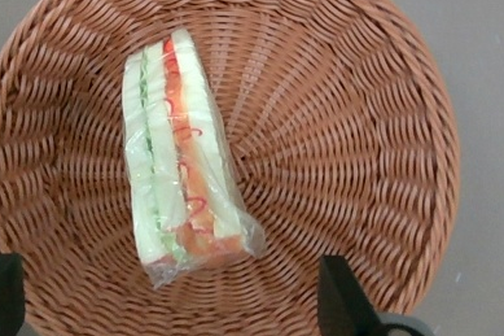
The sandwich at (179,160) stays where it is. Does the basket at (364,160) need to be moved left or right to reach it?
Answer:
left
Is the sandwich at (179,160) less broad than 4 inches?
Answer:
yes
